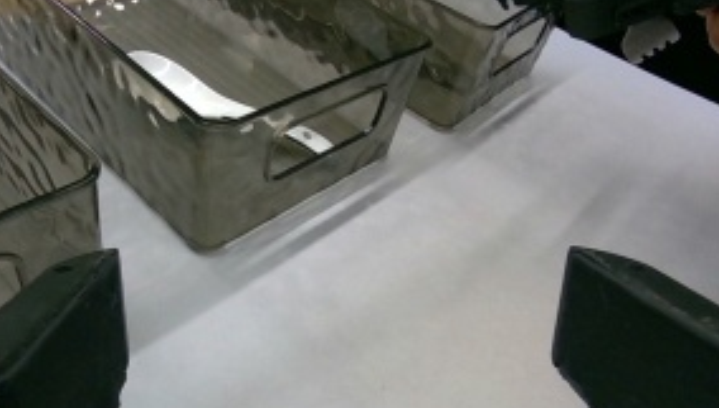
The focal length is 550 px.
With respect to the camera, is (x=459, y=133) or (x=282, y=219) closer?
(x=282, y=219)

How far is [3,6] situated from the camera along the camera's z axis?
0.958ft

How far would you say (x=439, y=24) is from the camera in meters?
0.352

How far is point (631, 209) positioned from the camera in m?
0.375

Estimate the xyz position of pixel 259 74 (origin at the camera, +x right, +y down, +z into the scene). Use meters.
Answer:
(-0.070, -0.089, 0.382)

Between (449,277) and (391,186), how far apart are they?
0.071 metres

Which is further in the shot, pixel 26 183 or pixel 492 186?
pixel 492 186

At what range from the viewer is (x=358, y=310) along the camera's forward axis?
0.840 feet

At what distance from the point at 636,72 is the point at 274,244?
16.93 inches

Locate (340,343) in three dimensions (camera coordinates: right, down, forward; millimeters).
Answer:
(-9, 62, 240)

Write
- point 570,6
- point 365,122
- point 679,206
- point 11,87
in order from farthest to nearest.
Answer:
point 679,206 > point 365,122 > point 570,6 > point 11,87

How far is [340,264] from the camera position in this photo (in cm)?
27.5

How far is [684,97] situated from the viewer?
529 millimetres

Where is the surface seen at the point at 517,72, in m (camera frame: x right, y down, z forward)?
(0.122, -0.102, 0.453)

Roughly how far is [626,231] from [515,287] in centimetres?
10.5

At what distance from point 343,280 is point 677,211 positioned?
0.249 metres

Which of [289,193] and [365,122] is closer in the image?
[289,193]

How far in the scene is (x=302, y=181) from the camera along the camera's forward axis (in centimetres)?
28.2

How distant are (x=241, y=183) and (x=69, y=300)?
0.557ft

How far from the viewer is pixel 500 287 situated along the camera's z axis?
29.1 centimetres

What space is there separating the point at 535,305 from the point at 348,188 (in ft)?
0.385

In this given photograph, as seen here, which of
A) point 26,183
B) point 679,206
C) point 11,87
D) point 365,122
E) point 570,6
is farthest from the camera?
point 679,206

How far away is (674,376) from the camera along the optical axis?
0.076 m
